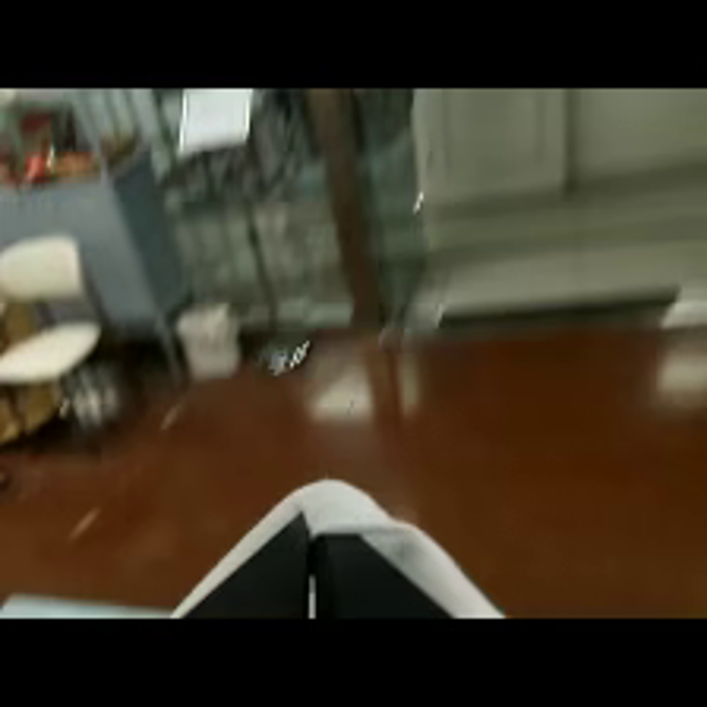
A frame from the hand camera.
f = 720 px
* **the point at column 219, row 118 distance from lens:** 2726 mm
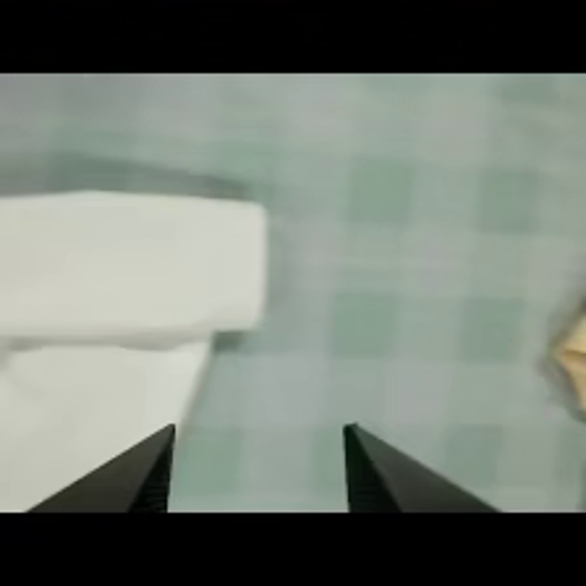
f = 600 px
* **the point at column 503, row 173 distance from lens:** 358 mm
